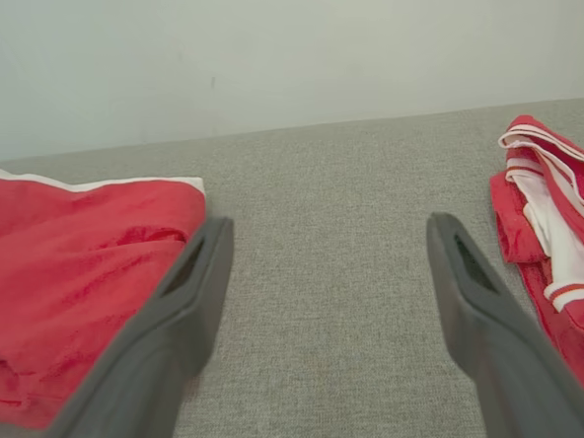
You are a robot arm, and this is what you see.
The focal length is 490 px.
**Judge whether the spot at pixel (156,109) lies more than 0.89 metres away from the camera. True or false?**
false

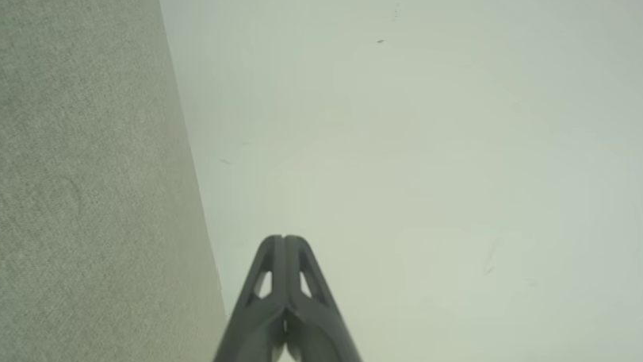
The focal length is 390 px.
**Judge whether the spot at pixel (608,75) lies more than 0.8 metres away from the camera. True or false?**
false

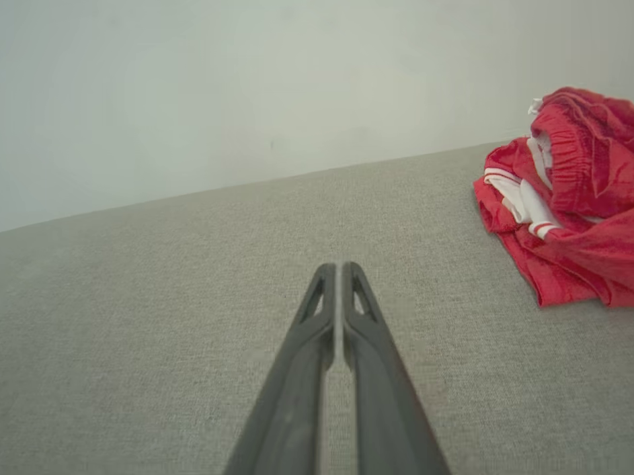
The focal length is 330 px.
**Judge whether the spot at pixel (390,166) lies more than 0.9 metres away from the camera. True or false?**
false

